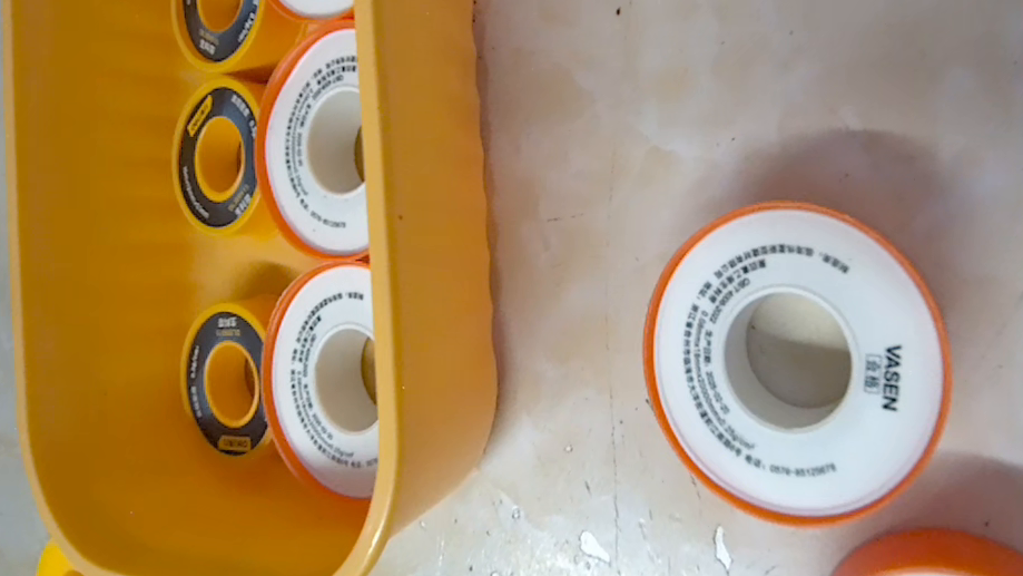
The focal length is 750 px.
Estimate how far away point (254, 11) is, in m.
0.270
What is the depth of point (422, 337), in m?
0.195
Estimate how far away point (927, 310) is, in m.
0.167
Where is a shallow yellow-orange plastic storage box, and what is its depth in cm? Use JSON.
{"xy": [190, 526], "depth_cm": 24.8}
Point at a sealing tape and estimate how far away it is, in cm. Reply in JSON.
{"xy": [798, 354], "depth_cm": 20.3}
